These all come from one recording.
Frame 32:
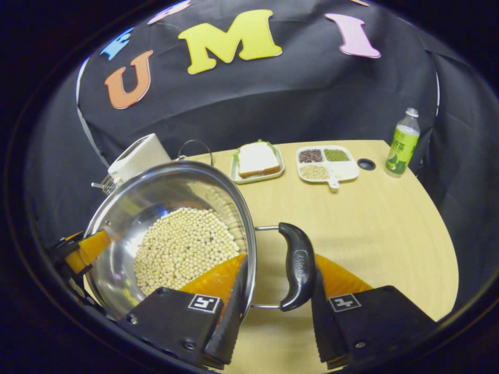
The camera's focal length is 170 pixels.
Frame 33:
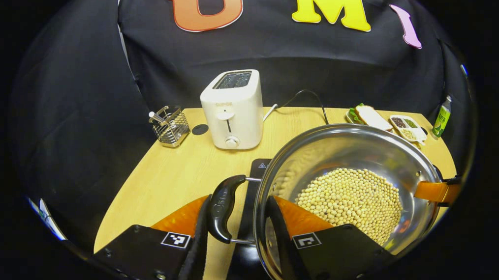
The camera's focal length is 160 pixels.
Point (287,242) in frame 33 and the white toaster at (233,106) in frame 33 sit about 259mm from each other.
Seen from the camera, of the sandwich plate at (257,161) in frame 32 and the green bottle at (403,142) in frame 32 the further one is the sandwich plate.
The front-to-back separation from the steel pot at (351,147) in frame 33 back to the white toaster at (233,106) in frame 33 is 86mm.
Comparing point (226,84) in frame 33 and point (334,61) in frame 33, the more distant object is point (334,61) in frame 33.
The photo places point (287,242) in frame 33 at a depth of 71mm.
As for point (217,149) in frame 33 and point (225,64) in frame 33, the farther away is point (225,64) in frame 33.
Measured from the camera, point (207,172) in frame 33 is 318mm away.
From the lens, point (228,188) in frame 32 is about 162mm away.
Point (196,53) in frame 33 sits 466mm from the camera.
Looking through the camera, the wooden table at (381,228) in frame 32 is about 243mm away.
